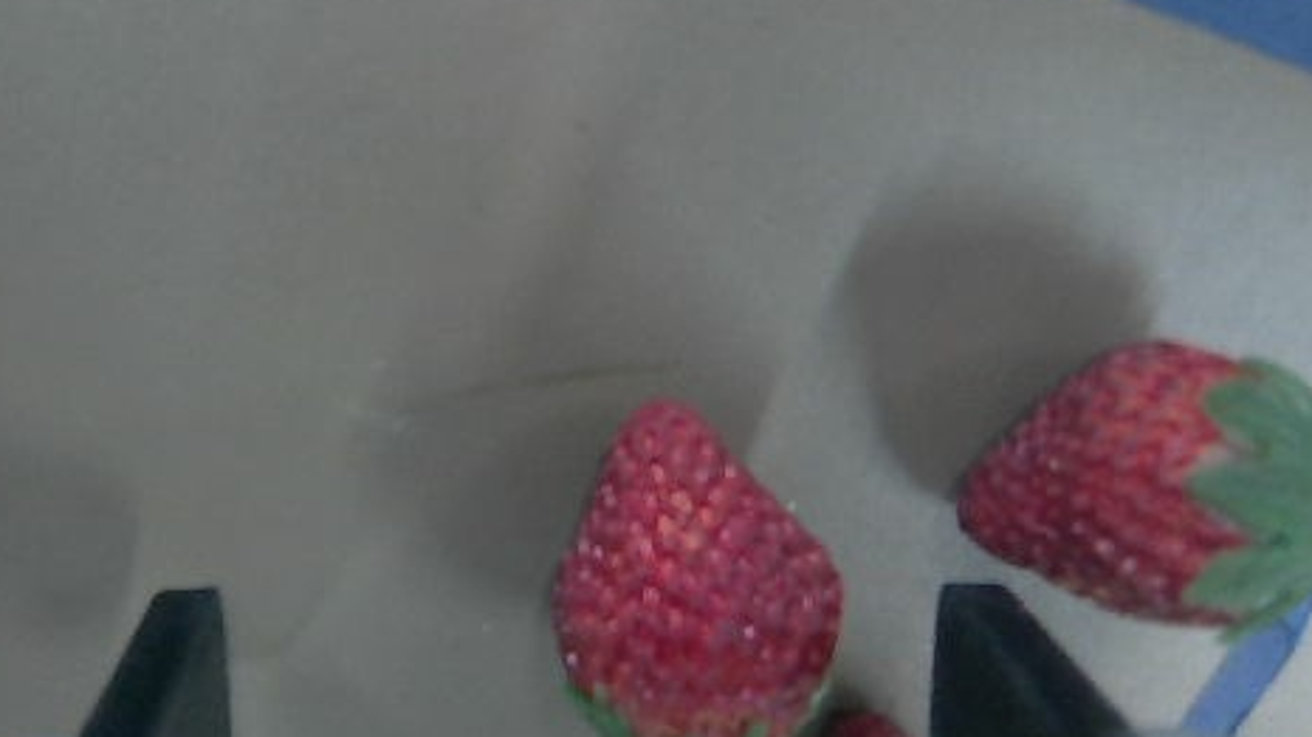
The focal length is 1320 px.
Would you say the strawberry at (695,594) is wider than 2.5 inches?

no

